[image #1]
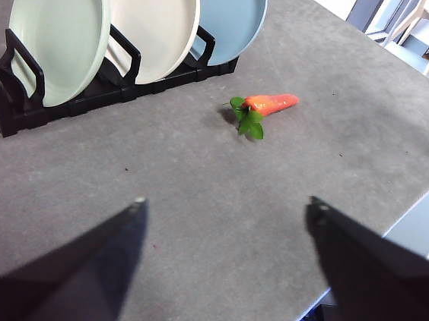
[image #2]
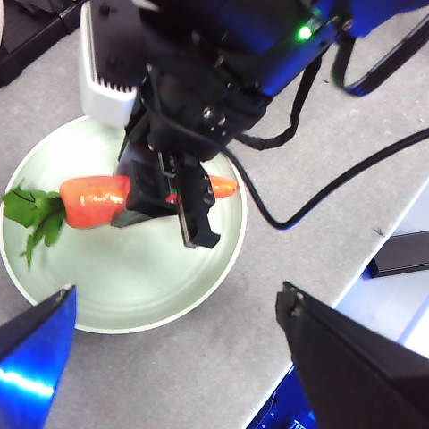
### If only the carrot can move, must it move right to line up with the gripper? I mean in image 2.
Yes

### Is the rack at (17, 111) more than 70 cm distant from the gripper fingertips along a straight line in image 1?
No

